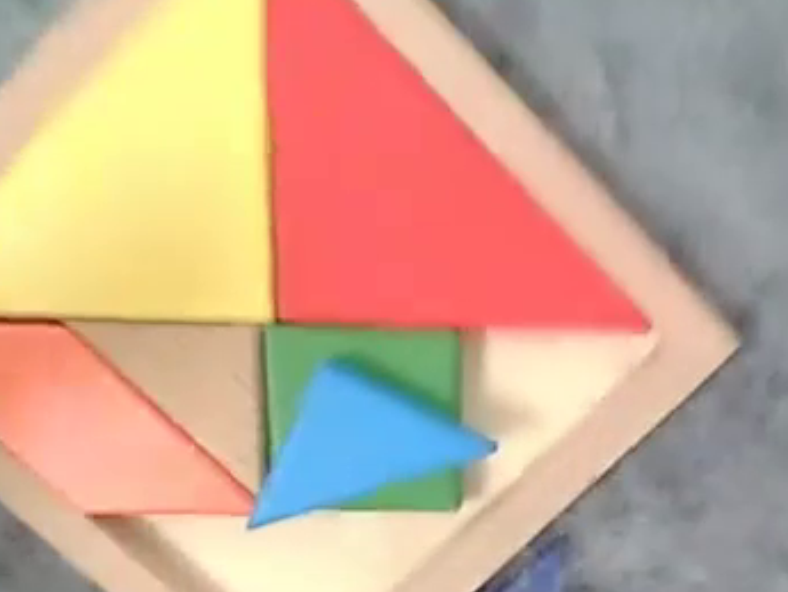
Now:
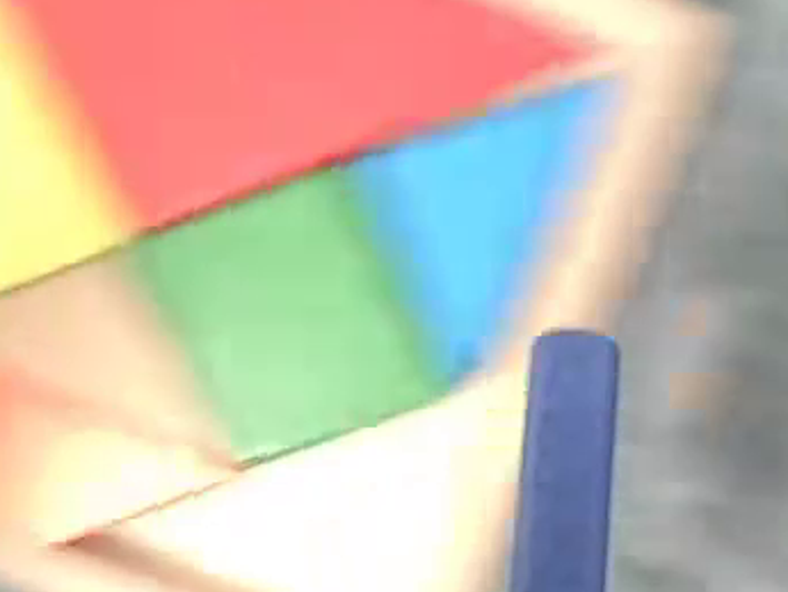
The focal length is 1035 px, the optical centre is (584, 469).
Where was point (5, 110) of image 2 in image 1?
[217, 195]
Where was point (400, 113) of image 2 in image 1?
[505, 315]
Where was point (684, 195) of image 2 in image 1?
[667, 438]
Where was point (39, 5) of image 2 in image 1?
[279, 137]
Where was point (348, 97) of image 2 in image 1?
[474, 290]
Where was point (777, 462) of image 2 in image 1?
out of view
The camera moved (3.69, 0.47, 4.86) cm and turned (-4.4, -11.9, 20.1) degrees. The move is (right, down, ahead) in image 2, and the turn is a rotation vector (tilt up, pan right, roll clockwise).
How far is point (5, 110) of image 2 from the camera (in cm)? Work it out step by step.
In image 1: (217, 195)
Lens distortion: small
Without the rotation = (217, 195) rotated by (4.4, 11.9, -20.1) degrees = (356, 230)
Parallax in x = 356 − 5 = 351 px
Pixels from centre = 356 − 584 = -228 px
Depth = (focal length × move right − pixels from centre × move ahead) ÷ parallax = (1035 × 3.69 − (-228) × 4.86) ÷ 351 = (3819.15 − (-1108.08)) ÷ 351 = 4927.23 ÷ 351 = 14.0 cm
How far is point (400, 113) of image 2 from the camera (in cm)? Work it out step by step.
In image 1: (505, 315)
Lens distortion: small
Without the rotation = (505, 315) rotated by (4.4, 11.9, -20.1) degrees = (654, 234)
Parallax in x = 654 − 400 = 254 px
Pixels from centre = 654 − 584 = 70 px
Depth = (focal length × move right − pixels from centre × move ahead) ÷ parallax = (1035 × 3.69 − 70 × 4.86) ÷ 254 = (3819.15 − 340.2) ÷ 254 = 3478.95 ÷ 254 = 13.7 cm
